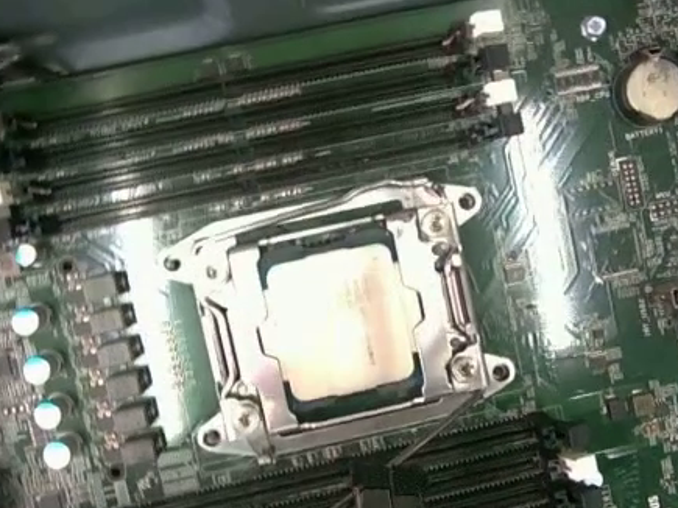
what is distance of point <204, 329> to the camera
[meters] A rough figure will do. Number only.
0.19
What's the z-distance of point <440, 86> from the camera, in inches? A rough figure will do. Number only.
8
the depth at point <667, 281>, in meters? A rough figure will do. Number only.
0.20
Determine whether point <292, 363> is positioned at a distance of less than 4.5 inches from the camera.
no
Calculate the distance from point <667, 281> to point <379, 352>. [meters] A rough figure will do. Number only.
0.10
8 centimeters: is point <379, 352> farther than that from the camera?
yes
